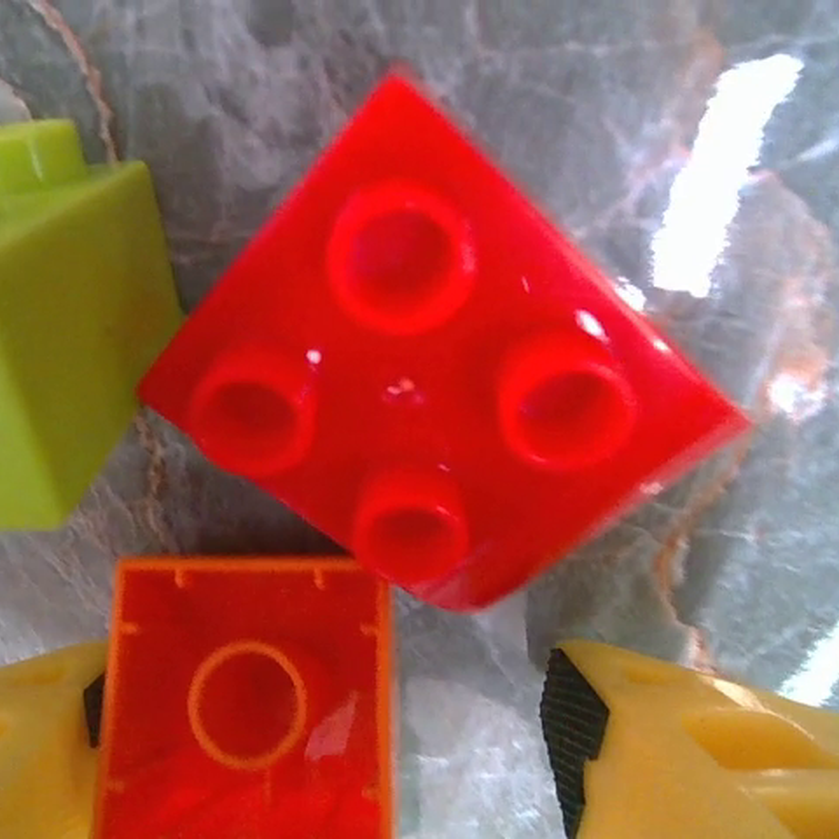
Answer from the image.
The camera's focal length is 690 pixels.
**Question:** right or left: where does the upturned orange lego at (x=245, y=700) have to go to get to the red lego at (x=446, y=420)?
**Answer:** Right.

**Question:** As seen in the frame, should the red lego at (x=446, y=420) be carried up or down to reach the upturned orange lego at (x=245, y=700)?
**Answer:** Down.

